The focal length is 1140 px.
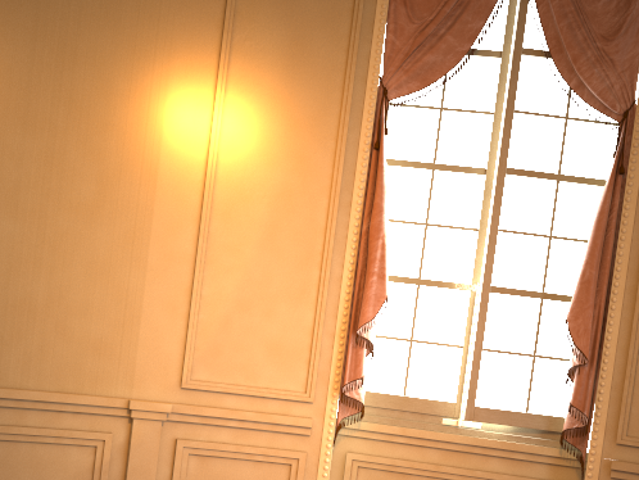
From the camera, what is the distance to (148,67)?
19.0ft

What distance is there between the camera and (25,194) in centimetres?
550

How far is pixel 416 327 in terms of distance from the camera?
6.16 meters

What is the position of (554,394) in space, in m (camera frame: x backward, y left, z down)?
(-5.99, -1.25, 0.82)

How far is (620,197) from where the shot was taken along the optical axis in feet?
19.2

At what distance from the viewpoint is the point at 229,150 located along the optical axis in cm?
591

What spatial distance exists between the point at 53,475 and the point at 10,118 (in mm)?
1733

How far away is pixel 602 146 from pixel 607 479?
68.3 inches

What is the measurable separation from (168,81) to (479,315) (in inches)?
78.2

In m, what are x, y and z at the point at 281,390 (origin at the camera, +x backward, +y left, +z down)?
(-5.88, 0.20, 0.78)

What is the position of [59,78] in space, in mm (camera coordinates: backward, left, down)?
(-5597, 1249, -765)

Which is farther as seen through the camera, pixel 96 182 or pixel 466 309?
pixel 466 309

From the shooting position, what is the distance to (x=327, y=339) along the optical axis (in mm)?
5942

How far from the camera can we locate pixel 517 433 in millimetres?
6016

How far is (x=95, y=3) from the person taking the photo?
5690 millimetres

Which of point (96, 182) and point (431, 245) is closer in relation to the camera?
point (96, 182)

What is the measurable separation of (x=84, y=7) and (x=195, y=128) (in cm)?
78

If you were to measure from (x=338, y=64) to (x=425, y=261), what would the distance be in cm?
113

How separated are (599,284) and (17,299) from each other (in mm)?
2875

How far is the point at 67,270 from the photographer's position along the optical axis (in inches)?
220
